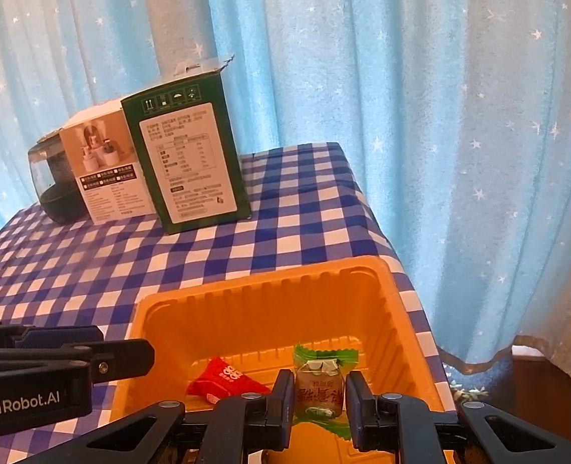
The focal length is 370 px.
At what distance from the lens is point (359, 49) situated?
2.154 ft

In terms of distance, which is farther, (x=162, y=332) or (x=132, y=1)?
(x=132, y=1)

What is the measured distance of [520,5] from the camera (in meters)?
0.47

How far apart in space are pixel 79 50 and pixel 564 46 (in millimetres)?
1033

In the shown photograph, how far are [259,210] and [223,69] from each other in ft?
0.66

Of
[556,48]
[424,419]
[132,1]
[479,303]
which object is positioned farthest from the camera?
[479,303]

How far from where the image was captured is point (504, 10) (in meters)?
0.49

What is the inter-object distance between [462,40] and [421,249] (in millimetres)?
488

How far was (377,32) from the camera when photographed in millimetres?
648

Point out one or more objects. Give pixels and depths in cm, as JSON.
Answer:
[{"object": "red snack packet", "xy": [225, 377], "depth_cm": 27.4}, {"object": "orange plastic tray", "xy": [260, 284], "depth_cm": 30.4}, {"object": "green-wrapped candy packet", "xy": [320, 385], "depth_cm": 13.0}, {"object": "green carton", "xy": [190, 164], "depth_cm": 46.4}]

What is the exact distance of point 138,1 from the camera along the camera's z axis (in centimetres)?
70.8

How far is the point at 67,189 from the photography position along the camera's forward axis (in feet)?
2.02

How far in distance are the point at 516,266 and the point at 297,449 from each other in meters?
0.75

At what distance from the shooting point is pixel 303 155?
2.226ft

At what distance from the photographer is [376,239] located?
43.1 centimetres

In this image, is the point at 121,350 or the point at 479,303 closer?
the point at 121,350

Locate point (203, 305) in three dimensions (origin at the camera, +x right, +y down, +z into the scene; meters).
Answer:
(-0.070, 0.060, 0.307)

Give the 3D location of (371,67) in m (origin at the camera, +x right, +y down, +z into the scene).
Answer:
(0.158, -0.325, 0.672)
